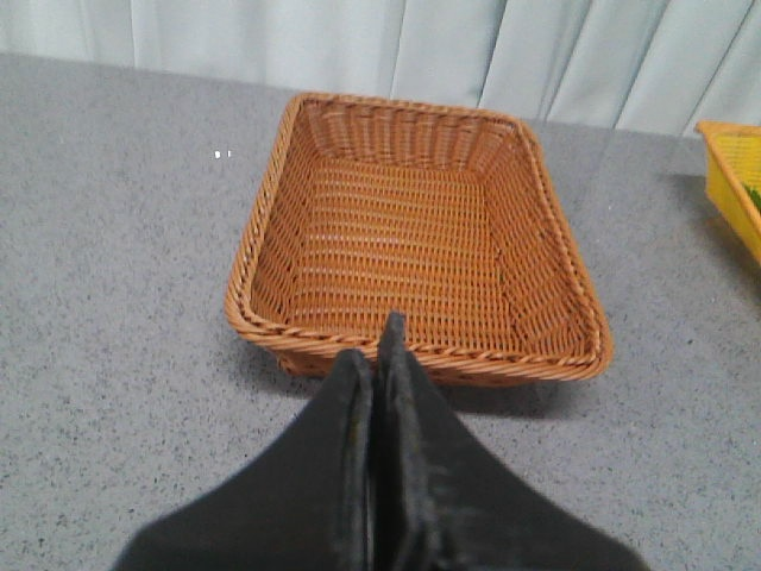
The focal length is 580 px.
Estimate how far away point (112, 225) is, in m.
0.492
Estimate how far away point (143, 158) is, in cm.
57.5
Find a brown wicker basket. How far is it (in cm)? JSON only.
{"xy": [416, 208], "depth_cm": 54.9}
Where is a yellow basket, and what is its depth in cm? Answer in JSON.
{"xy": [733, 145], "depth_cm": 63.2}
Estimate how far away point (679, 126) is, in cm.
78.0
